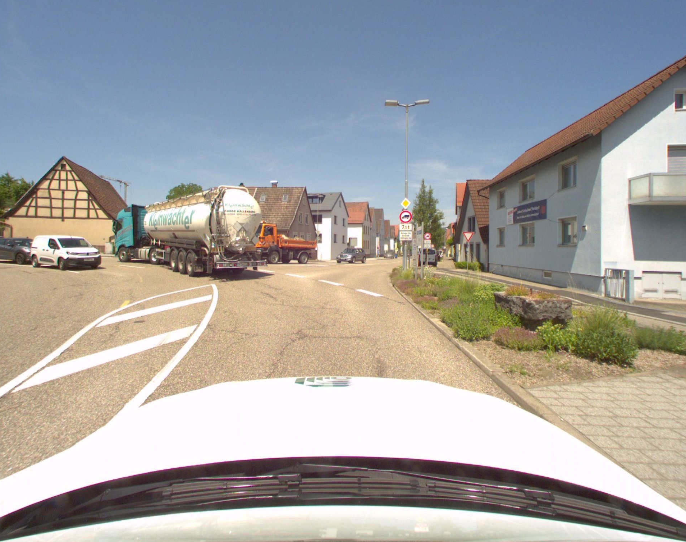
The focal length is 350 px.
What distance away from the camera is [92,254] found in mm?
17684

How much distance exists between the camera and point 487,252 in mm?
27800

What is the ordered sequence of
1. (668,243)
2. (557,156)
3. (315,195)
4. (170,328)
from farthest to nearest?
(315,195) > (557,156) > (668,243) > (170,328)

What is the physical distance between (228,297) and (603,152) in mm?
15138

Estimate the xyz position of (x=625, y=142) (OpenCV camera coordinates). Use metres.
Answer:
(10.91, -4.99, 14.09)

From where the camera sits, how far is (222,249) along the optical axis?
13.8m

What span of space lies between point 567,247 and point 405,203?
7696 mm

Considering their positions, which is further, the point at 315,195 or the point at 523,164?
the point at 315,195

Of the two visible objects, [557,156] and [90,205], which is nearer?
[557,156]

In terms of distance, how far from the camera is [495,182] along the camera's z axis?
23203mm

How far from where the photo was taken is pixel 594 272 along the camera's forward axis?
49.0 ft

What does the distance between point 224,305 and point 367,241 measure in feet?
210

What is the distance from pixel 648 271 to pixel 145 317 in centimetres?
1753

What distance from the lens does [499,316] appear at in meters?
6.24

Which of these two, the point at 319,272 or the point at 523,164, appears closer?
the point at 319,272

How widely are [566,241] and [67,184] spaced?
38187mm

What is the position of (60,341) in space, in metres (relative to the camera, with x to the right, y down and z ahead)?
(-4.53, 1.11, 5.34)

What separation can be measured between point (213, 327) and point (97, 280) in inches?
417

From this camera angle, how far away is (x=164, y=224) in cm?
1829

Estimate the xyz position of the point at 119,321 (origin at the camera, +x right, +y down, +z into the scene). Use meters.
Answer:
(-4.54, 1.00, 6.82)

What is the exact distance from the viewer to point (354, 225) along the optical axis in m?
67.3

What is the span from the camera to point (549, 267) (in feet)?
60.3

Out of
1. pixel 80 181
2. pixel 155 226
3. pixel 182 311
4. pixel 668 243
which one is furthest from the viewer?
pixel 80 181
